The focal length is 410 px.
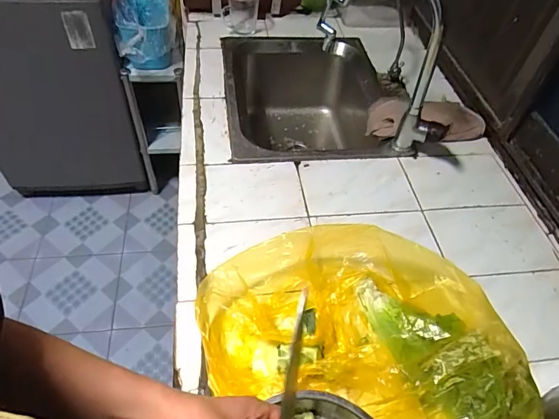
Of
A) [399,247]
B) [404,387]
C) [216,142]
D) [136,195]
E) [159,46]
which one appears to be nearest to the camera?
[404,387]

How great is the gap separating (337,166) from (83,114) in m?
0.897

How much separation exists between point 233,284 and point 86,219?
1.169m

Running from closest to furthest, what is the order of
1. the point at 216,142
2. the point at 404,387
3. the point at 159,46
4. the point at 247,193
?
the point at 404,387, the point at 247,193, the point at 216,142, the point at 159,46

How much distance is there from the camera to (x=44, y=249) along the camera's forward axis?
4.787 ft

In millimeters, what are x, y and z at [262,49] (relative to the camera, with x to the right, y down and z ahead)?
(-47, -441, 1119)

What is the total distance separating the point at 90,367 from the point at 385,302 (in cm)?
40.9

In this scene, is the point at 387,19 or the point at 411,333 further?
the point at 387,19

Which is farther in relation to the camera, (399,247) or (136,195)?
(136,195)

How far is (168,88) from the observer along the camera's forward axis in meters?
1.304

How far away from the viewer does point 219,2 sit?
1.091 meters

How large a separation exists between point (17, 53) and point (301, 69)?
2.523 feet

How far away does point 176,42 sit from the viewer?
1.294 m

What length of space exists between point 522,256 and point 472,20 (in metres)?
0.661

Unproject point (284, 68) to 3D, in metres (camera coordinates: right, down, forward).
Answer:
(0.014, -0.403, 1.161)

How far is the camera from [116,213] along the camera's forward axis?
156.1cm

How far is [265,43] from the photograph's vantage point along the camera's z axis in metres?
1.129

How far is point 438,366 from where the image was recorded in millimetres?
474

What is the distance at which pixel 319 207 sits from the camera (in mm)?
764

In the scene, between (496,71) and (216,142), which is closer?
(216,142)

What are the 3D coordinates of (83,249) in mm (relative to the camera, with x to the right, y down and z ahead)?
(-705, 142, 1459)

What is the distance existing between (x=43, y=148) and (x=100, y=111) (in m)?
0.247

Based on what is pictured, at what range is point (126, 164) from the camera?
4.949 feet
